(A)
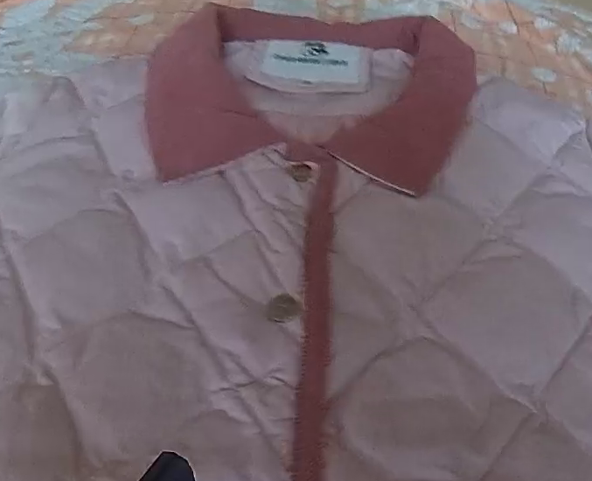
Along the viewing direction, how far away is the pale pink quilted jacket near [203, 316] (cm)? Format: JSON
{"answer_cm": 25.2}
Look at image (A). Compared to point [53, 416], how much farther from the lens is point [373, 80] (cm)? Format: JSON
{"answer_cm": 16.6}
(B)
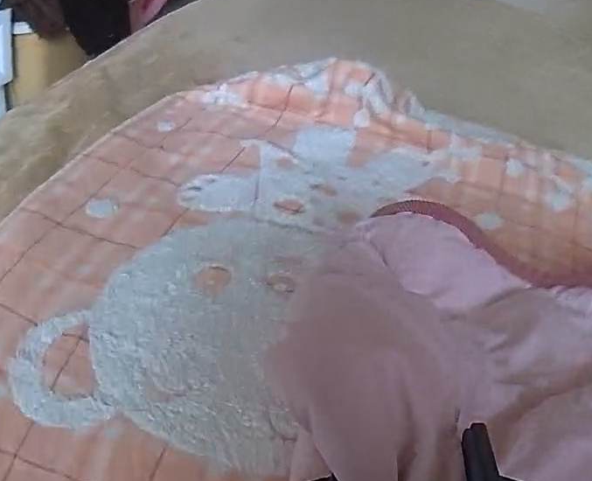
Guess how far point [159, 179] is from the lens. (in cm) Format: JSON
{"answer_cm": 42.7}
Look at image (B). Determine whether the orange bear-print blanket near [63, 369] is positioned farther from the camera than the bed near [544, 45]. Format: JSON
{"answer": false}
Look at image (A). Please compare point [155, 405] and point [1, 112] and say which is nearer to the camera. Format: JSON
{"answer": "point [155, 405]"}
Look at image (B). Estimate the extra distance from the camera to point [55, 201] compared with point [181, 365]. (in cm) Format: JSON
{"answer_cm": 9.4}
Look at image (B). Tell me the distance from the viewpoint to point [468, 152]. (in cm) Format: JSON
{"answer_cm": 50.4}
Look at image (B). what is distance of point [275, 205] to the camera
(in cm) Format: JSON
{"answer_cm": 41.7}
